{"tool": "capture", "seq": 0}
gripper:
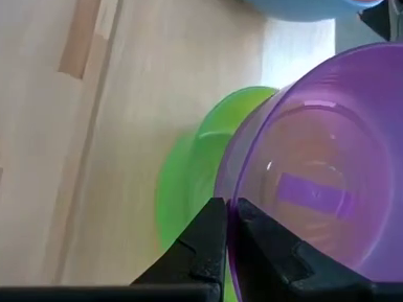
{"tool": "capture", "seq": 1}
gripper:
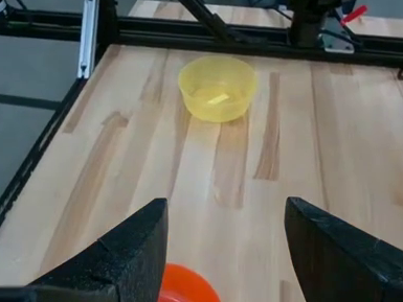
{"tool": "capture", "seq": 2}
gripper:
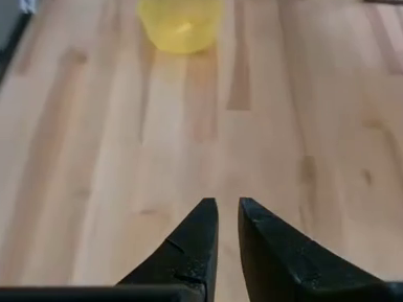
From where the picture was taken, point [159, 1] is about 0.49m away.
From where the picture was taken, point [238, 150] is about 0.39m away.
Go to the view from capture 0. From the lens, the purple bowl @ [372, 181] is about 0.15m away.
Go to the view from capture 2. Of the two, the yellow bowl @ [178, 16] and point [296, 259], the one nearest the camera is point [296, 259].
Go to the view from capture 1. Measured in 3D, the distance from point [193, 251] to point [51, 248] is 0.16m.
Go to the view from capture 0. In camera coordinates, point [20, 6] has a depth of 0.30m.
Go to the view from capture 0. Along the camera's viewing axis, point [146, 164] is 0.18m out.
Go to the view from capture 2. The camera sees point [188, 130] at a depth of 0.41m.
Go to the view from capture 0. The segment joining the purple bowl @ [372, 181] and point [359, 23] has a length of 2.63m.
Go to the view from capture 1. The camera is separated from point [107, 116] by 0.51m.
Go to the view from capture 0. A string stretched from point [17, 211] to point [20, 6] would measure 0.18m.
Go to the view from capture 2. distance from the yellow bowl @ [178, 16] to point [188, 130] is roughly 0.20m
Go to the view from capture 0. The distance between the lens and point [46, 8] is 0.31m.
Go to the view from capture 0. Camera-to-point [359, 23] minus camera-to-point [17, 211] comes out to 2.13m.
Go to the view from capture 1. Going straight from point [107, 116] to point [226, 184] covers 0.21m.
